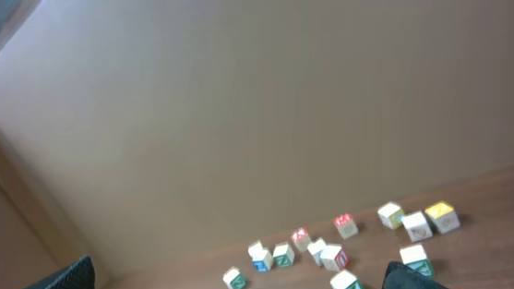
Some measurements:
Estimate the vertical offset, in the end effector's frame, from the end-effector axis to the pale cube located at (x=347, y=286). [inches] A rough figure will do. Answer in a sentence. The vertical component of the pale cube located at (x=347, y=286)'s offset from the gripper axis, in the wrist image, is 10 in down.
